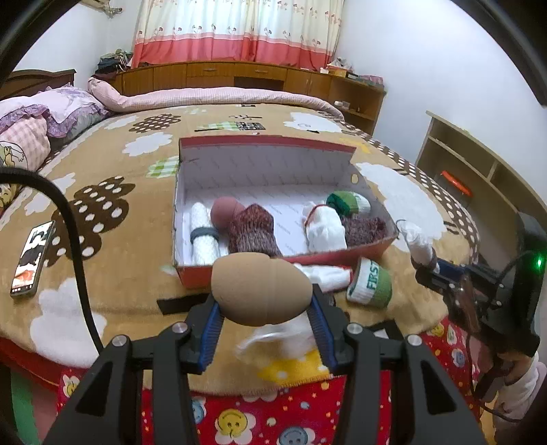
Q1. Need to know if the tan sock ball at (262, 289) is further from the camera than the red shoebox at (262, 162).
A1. no

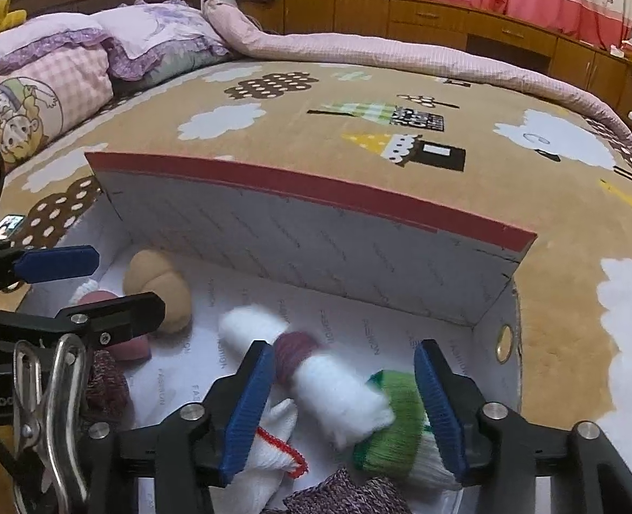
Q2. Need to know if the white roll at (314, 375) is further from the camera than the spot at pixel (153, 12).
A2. no

